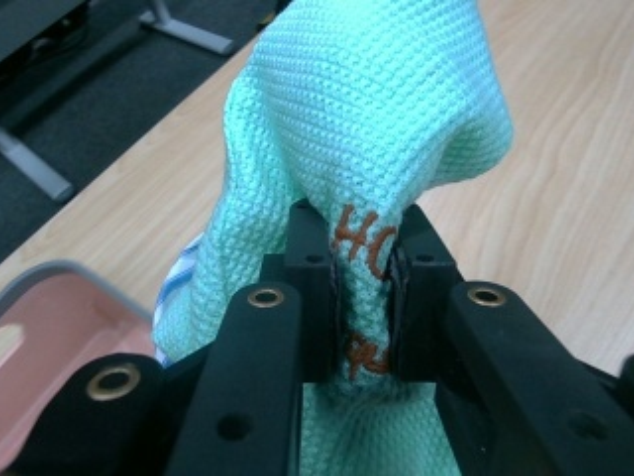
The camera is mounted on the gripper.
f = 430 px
Question: What depth does the camera see the point at [201, 74] at in cm?
Answer: 148

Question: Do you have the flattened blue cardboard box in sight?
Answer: no

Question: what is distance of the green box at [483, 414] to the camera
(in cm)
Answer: can't see any green box

